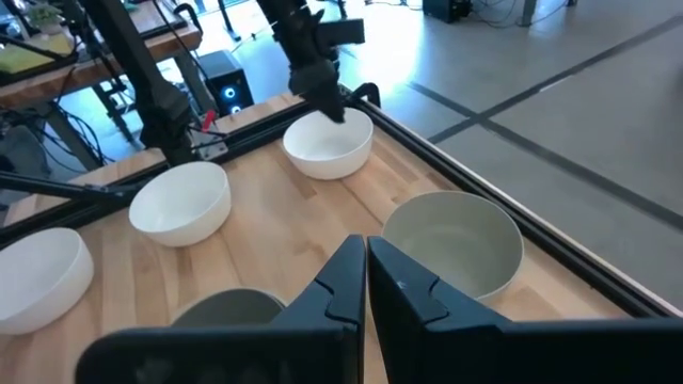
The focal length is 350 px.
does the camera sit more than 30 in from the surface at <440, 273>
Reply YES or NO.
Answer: NO
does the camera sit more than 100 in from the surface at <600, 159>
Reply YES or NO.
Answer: NO
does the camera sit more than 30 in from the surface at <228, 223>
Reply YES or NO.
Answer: NO
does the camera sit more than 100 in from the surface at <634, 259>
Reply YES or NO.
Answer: NO
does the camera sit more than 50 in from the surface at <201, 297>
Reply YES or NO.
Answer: NO
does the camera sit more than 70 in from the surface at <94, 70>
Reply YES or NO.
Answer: NO
